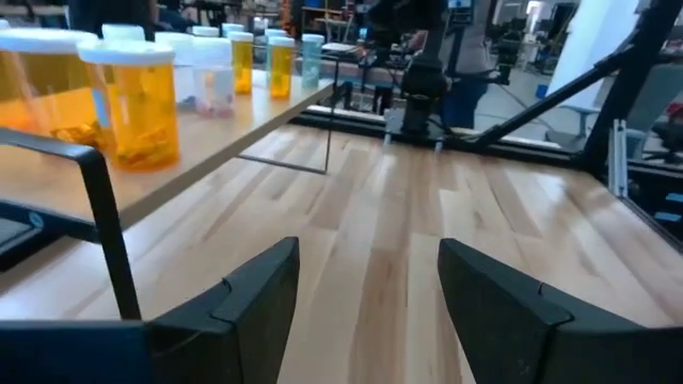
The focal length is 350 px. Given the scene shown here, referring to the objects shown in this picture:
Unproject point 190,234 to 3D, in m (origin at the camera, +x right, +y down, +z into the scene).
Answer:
(-0.174, 0.045, 0.391)

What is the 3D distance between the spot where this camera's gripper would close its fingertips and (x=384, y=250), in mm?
299

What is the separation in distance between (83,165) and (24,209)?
5.2 centimetres

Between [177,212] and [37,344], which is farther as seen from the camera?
[177,212]

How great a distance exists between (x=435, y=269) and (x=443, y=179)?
10.00 inches

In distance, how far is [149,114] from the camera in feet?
0.616

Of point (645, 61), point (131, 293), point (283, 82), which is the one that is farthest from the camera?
point (645, 61)

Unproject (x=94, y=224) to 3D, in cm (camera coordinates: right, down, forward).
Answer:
(-11.0, 1.3, 15.1)

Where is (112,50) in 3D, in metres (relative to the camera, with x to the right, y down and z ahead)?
(-0.110, -0.069, 0.163)

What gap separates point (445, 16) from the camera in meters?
0.494

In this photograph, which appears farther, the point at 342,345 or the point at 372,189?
the point at 372,189

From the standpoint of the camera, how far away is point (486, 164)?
0.686 meters

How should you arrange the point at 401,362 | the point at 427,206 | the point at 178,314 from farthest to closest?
the point at 427,206 → the point at 401,362 → the point at 178,314

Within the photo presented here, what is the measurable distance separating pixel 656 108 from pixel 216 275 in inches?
100.46

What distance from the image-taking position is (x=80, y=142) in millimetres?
208

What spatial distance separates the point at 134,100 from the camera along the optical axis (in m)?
0.179

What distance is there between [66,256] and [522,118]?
0.748 metres

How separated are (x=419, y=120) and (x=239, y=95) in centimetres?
45.1

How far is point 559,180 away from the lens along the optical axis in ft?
2.142

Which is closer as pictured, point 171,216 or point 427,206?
point 171,216

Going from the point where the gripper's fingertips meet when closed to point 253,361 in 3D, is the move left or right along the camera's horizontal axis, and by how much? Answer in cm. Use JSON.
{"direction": "left", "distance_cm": 2.7}

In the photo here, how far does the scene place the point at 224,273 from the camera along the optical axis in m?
0.342

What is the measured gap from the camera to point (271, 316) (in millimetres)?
75

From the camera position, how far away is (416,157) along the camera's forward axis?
68.2cm

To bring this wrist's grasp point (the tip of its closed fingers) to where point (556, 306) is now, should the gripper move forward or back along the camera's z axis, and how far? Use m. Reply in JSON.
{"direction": "back", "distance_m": 0.045}

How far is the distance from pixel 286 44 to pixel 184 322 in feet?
1.156

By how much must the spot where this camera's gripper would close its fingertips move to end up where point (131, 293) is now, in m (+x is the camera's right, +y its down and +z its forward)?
(-0.114, 0.029, 0.058)
